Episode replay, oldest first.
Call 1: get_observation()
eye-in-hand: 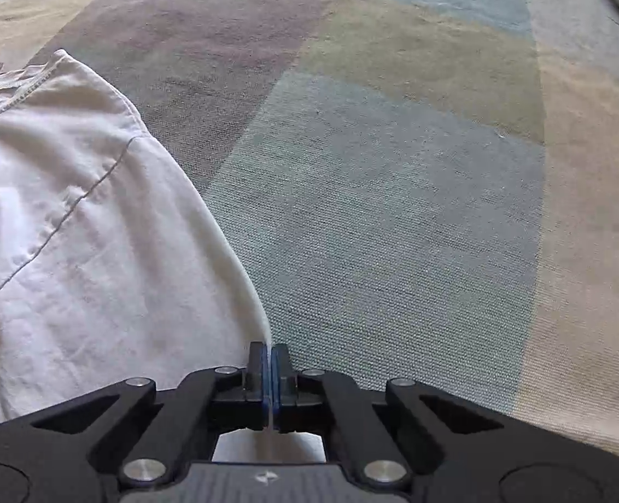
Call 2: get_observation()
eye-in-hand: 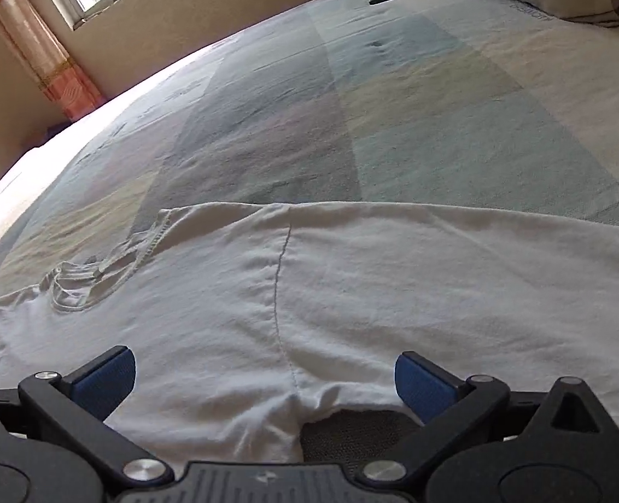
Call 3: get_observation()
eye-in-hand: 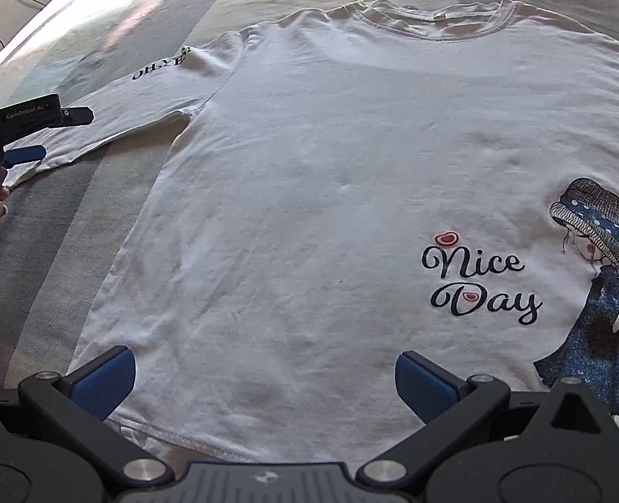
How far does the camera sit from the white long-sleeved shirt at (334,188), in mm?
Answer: 283 millimeters
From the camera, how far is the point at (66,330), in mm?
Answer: 272 millimeters
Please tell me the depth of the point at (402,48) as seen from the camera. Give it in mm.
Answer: 357 millimeters
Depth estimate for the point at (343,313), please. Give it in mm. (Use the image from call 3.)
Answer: 232 millimeters
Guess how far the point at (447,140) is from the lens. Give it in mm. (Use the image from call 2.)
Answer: 299 millimeters
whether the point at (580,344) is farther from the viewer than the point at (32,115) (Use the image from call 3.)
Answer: no
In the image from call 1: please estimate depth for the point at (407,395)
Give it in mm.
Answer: 87 millimeters
